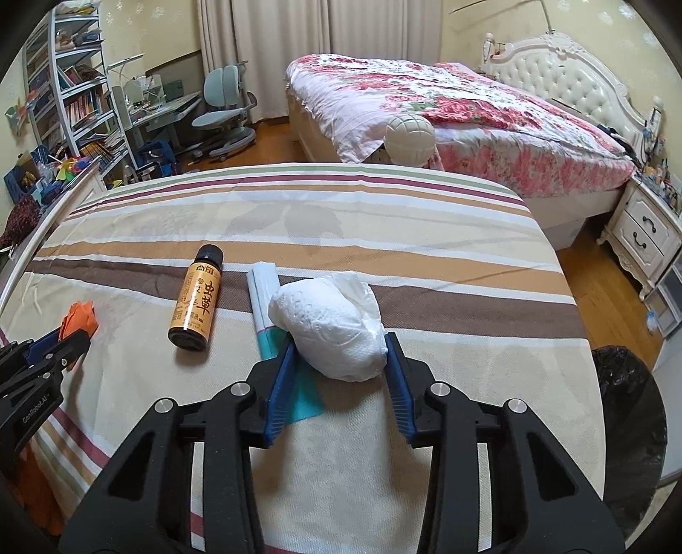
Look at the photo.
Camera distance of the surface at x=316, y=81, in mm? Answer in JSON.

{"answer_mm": 827}

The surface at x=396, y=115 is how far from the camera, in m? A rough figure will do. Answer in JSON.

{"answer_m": 0.43}

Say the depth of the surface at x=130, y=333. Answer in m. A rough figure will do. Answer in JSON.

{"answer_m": 0.14}

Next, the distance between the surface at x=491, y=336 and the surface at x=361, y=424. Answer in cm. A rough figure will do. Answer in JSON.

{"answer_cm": 9}

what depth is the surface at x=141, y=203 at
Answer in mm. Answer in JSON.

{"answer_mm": 257}

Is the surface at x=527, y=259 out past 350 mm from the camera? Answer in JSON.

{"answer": false}

